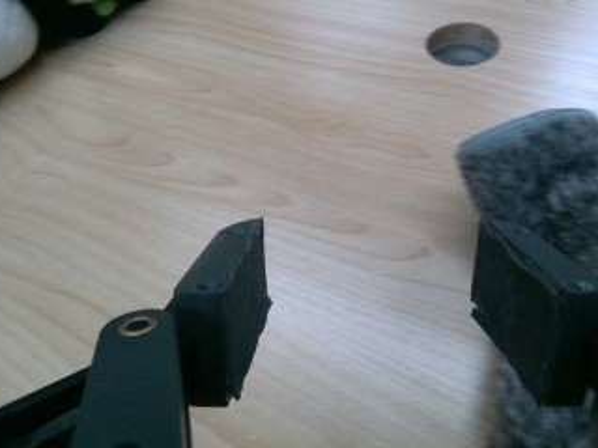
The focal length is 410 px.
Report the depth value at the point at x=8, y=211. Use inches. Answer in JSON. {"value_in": 10.6}
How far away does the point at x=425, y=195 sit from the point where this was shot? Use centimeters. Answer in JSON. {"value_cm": 21.0}
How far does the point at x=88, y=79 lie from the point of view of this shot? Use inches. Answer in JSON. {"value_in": 13.1}
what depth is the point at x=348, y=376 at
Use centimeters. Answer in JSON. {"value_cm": 17.0}
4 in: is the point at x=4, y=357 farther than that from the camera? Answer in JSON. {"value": true}
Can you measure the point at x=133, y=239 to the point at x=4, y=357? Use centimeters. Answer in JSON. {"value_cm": 8.0}
